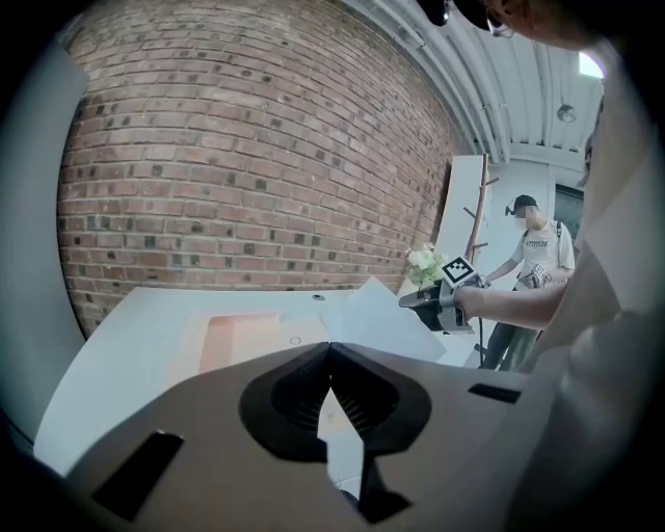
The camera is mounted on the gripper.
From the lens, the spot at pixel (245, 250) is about 0.547 m away.
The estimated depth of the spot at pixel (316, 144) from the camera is 0.540 m.
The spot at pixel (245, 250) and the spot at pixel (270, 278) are 0.156 m apart.
